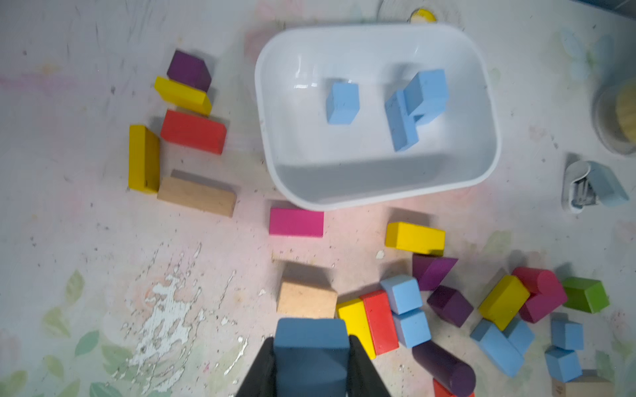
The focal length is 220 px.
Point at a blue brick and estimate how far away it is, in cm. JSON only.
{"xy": [400, 287], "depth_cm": 24.1}
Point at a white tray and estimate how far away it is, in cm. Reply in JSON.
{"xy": [334, 167], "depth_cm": 26.6}
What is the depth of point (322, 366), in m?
0.082
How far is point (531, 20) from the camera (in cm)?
33.8
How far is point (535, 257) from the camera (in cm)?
30.6
